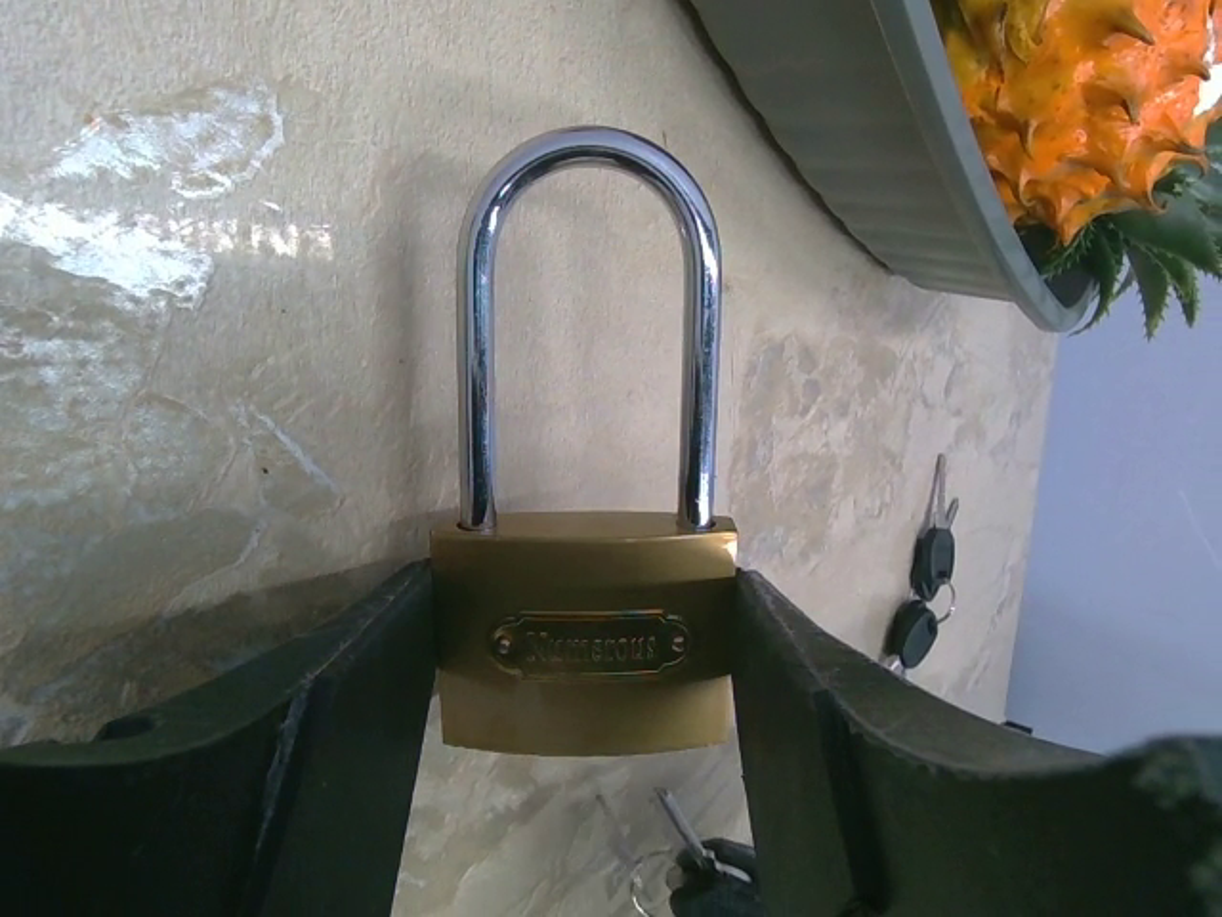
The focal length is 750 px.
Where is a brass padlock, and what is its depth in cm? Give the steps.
Location: (583, 621)
Edges: (584, 128), (584, 753)
Apparent size = 753 − 128 = 625 px
True size ≈ 11.3 cm
Distance from the camera = focal length × true size ÷ apparent size = 750 × 11.3 ÷ 625 = 13.6 cm
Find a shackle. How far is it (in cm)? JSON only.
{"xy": [566, 148], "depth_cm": 12.4}
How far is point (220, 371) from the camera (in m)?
0.117
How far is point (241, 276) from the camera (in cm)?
11.7
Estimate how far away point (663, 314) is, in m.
0.194
